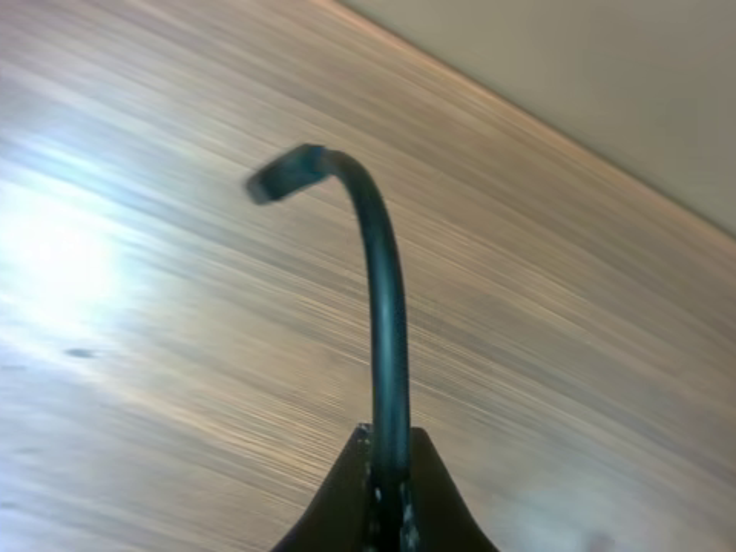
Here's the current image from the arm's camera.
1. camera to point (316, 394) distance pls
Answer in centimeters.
40 centimeters from the camera.
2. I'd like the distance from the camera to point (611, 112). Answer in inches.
About 17 inches.
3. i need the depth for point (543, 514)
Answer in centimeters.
42 centimeters, roughly.
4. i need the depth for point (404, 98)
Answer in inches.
Somewhere near 18 inches.
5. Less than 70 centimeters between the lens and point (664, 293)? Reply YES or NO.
YES
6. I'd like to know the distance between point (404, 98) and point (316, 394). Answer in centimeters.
27 centimeters or so.
